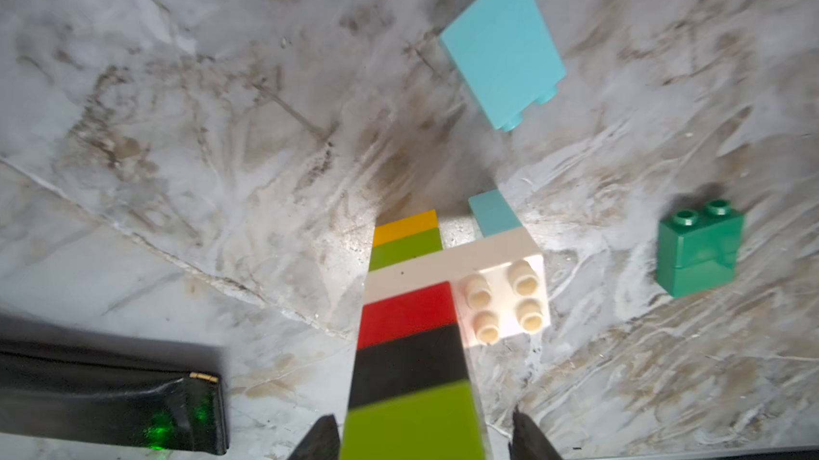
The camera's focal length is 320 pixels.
Which horizontal and vertical shift centers the end effector on the yellow brick at 420,222, in centimetres? No need to be exact. Tell me briefly. 0 centimetres to the left and 3 centimetres up, then it's aligned.
Along the tool's pointing axis, how far past the tip is the light blue brick at 497,42, in centimetres? No need to be exact. Tell me briefly. 8 centimetres more.
Should you shift left or right to be lined up with the light blue brick at 497,42? Tell me briefly. Right, no doubt.
Find the gripper-frame vertical offset from the pointing axis to the light blue brick at 497,42. Measure in centimetres. No need to be exact. Tell me briefly. You need 10 centimetres up.
